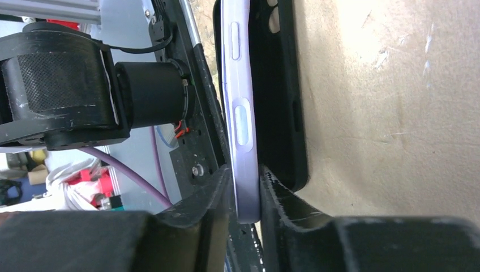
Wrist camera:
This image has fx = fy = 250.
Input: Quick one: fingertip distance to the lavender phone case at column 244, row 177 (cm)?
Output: About 3 centimeters.
